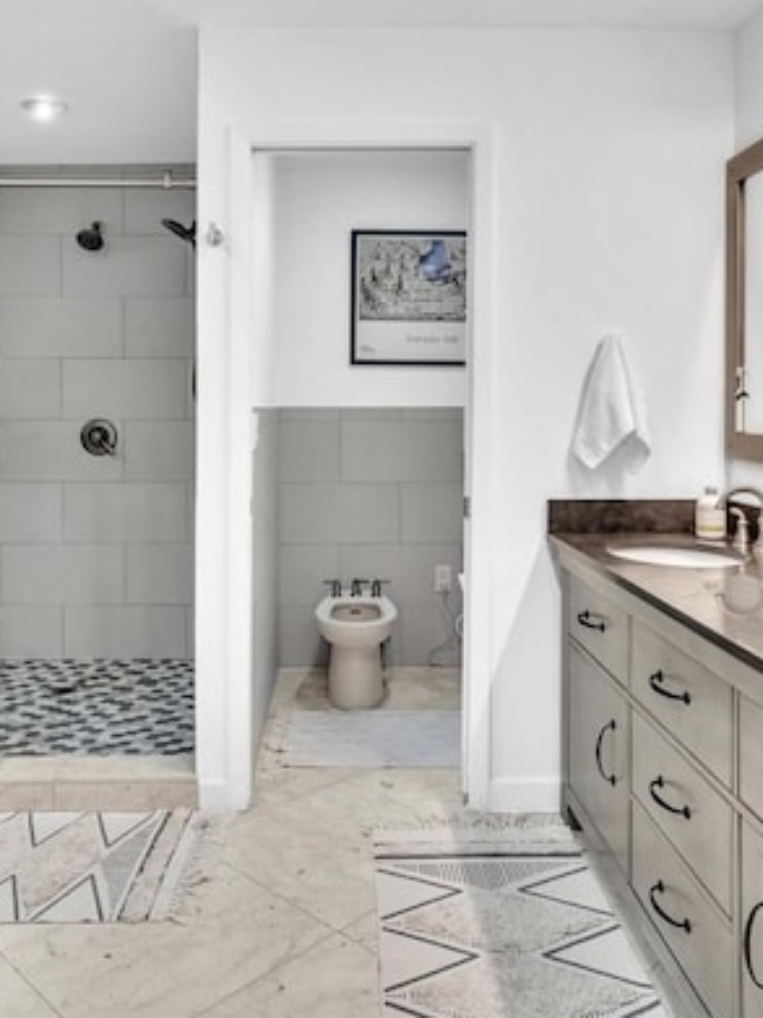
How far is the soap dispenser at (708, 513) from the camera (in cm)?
258.8
